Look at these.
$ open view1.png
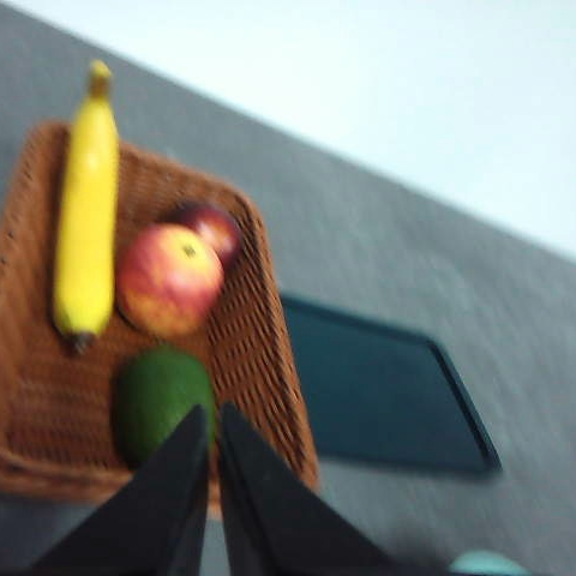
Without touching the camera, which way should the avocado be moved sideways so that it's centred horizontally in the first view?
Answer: Right
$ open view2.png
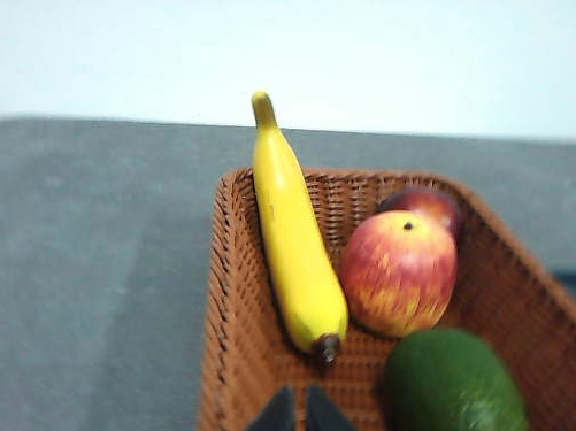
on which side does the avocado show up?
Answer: Right
